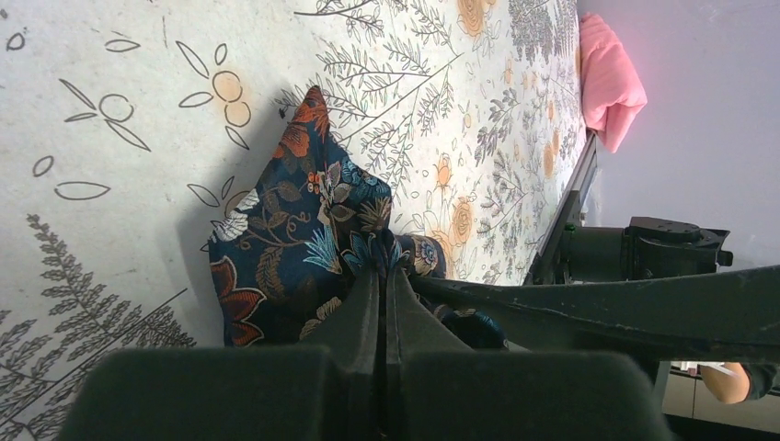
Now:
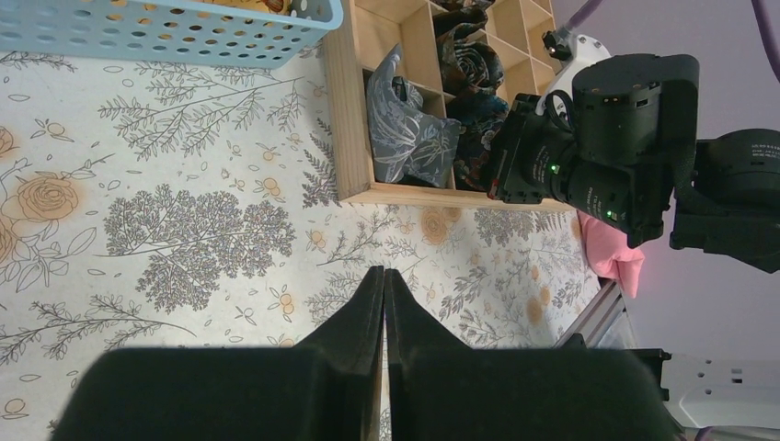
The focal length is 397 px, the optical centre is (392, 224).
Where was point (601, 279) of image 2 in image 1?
[587, 130]
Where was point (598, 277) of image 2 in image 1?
[586, 127]
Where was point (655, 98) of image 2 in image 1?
moved
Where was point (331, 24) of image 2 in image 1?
out of view
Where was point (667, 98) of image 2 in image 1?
moved
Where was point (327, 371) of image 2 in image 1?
on the gripper
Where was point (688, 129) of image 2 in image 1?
moved
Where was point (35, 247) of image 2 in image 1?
out of view
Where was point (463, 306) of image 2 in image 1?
[496, 146]
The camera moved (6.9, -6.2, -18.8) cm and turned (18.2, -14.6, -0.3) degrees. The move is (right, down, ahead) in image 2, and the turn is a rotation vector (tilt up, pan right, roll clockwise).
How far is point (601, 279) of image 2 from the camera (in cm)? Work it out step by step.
Same point in image 1: (587, 130)
Lens distortion: small
With the camera's turn undone = (587, 130) rotated by (-18.2, 14.6, 0.3) degrees = (727, 255)
Disparity in x = 727 − 601 = 126 px
Pixels from centre = 727 − 392 = 335 px
Depth = (focal length × move right − pixels from centre × move ahead) / disparity = (397 × 6.9 − 335 × (-18.8)) / 126 = (2739.3 − (-6298)) / 126 = 9037.3 / 126 = 71.7 cm
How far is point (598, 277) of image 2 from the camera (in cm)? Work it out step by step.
Same point in image 1: (586, 127)
Lens distortion: small
With the camera's turn undone = (586, 127) rotated by (-18.2, 14.6, 0.3) degrees = (725, 252)
Disparity in x = 725 − 598 = 127 px
Pixels from centre = 725 − 392 = 333 px
Depth = (focal length × move right − pixels from centre × move ahead) / disparity = (397 × 6.9 − 333 × (-18.8)) / 127 = (2739.3 − (-6260.4)) / 127 = 8999.7 / 127 = 70.9 cm
